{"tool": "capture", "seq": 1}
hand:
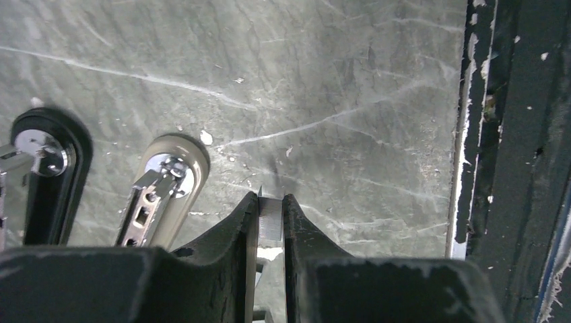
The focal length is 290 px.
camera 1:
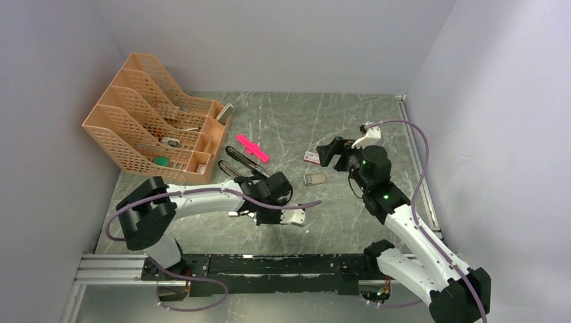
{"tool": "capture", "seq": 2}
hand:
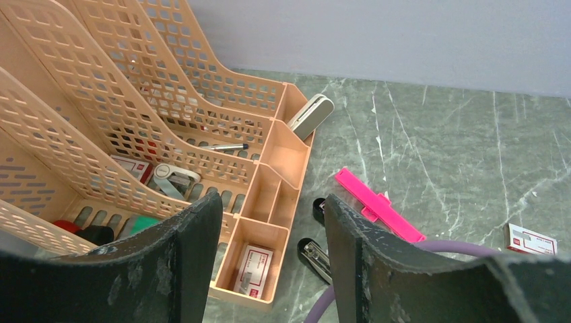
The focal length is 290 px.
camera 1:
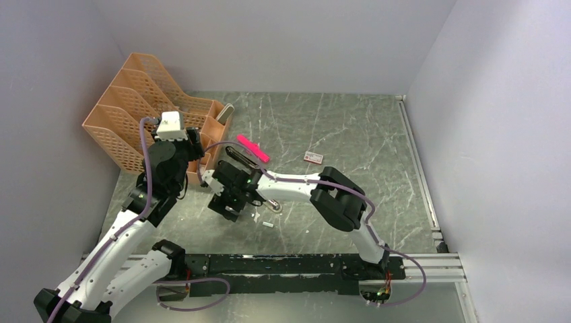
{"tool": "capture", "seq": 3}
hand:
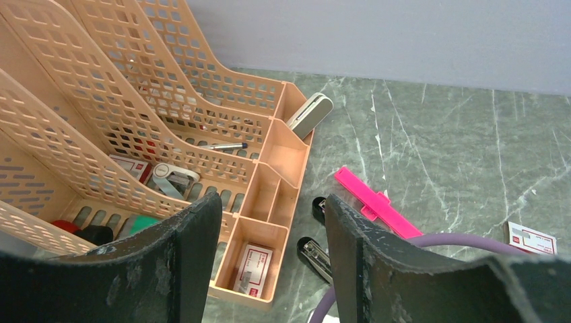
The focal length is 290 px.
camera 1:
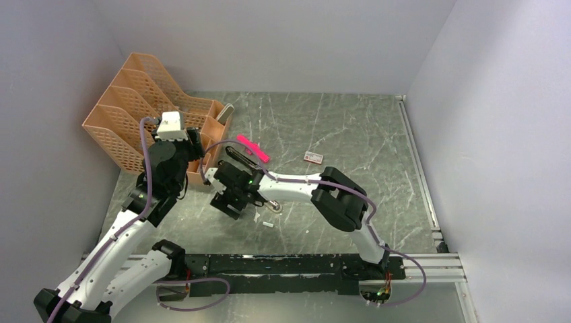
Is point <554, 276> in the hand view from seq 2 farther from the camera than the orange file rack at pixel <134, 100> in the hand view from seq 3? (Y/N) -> N
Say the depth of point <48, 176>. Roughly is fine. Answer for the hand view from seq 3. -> 368 mm
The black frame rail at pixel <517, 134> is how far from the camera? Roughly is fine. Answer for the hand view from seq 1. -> 149 mm
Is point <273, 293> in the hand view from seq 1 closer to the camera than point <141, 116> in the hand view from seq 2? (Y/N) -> Y
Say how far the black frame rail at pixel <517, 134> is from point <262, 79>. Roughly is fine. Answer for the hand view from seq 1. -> 135 mm
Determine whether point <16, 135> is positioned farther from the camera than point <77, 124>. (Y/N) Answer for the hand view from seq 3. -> N
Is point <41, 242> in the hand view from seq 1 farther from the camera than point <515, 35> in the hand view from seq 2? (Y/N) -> N
